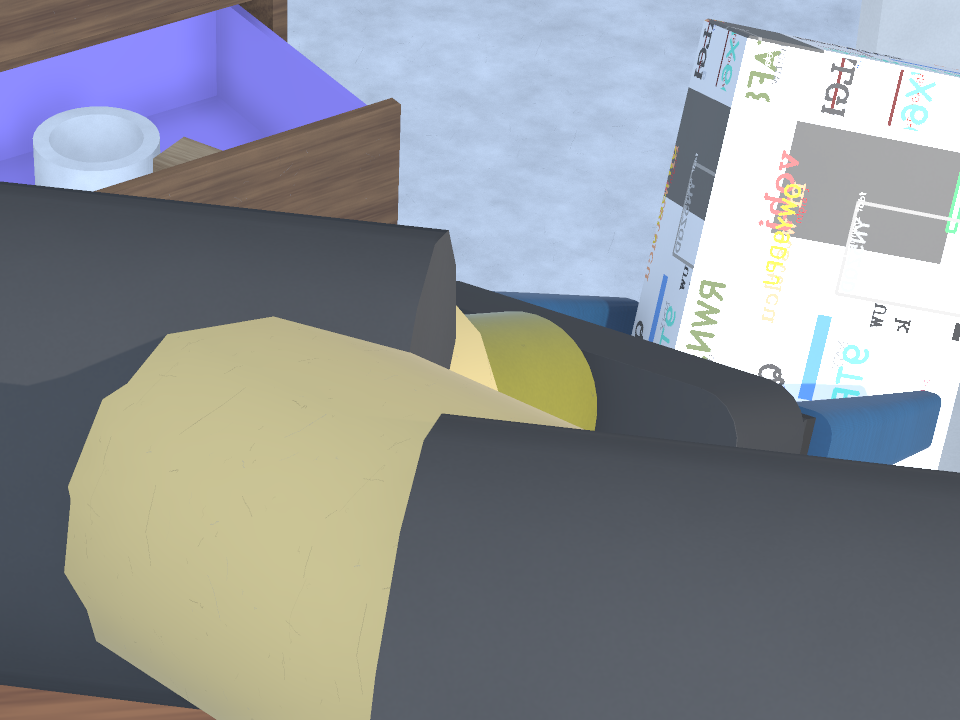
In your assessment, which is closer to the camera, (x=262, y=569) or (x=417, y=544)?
(x=417, y=544)

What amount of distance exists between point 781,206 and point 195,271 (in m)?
0.282

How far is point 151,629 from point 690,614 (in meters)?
0.132

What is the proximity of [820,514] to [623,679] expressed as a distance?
0.040 metres

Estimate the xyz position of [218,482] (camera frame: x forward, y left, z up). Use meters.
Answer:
(0.485, 0.043, -0.020)

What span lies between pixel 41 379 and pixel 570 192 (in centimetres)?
223.1

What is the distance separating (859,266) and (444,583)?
0.403 meters

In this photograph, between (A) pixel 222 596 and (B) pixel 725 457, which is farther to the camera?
(A) pixel 222 596

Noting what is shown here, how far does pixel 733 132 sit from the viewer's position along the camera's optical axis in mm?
769

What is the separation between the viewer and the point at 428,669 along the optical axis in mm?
394

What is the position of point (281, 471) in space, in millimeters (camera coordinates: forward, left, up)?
(477, 32, -18)

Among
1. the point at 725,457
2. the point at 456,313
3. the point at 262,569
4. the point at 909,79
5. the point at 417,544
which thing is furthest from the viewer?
the point at 909,79

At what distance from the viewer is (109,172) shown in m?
2.347

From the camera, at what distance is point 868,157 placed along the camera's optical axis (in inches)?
30.66

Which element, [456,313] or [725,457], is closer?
[725,457]

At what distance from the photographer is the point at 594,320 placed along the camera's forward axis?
794 millimetres

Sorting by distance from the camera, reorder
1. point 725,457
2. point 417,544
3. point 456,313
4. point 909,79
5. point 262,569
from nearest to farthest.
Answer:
1. point 417,544
2. point 725,457
3. point 262,569
4. point 456,313
5. point 909,79

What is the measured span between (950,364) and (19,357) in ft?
1.145

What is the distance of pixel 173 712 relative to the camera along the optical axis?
46.10 inches

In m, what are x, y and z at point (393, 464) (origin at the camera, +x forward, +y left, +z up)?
(0.465, 0.014, -0.016)

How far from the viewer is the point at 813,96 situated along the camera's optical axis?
0.771 m

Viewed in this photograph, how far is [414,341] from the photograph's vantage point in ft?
1.714

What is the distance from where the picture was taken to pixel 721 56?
0.780 metres
